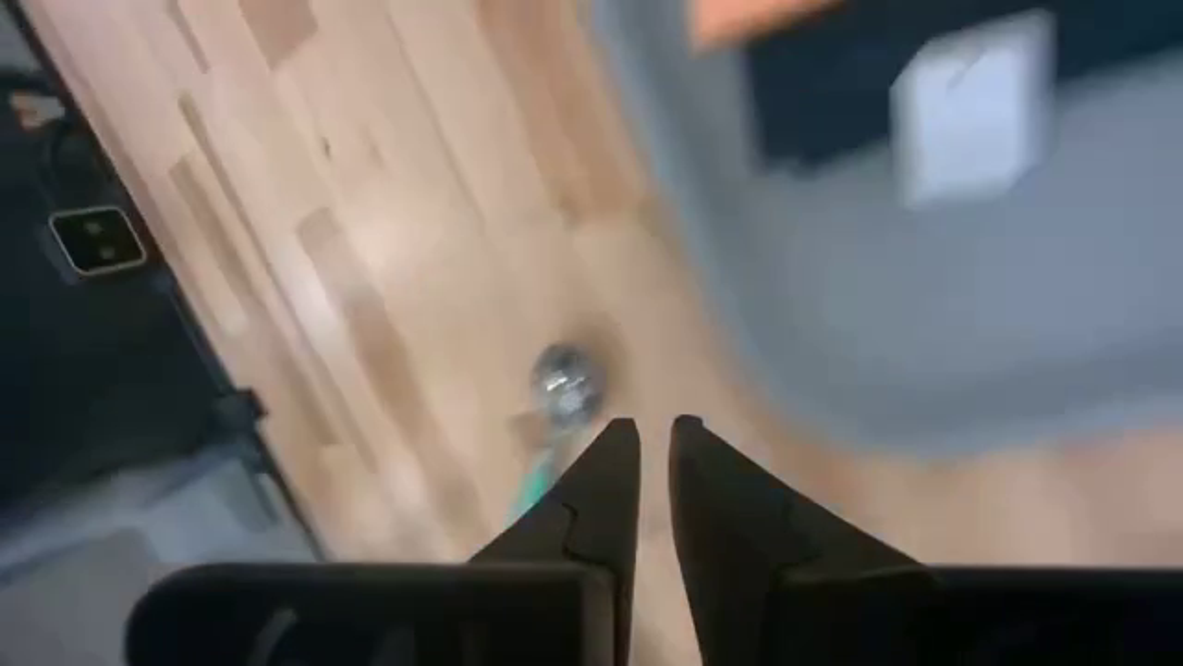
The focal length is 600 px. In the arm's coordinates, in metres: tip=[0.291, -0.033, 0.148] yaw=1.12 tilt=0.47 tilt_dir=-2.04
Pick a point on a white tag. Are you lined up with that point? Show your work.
White tag: at (971, 91)
Where the gripper would land: (796, 267)
Error right in the picture ≈ 0.046 m
Error up in the picture ≈ 0.063 m
Picture right, in the arm's axes = (cos(yaw), sin(yaw)) = (cos(1.12), sin(1.12)) = (0.436, 0.900)
Picture up, in the arm's axes = (-sin(yaw), cos(yaw)) = (-0.900, 0.436)
Move = error right × picture right + error up × picture up = 0.046 × (0.436, 0.900) + 0.063 × (-0.900, 0.436) = (-0.037, 0.069) m
New position = tip + move = (0.291, -0.033) + (-0.037, 0.069) = (0.254, 0.036) m
Distance to move = √((-0.037)² + 0.069²) = 0.078 m
Lined up (within 0.02 m)? 0.078 ≥ 0.02, so no
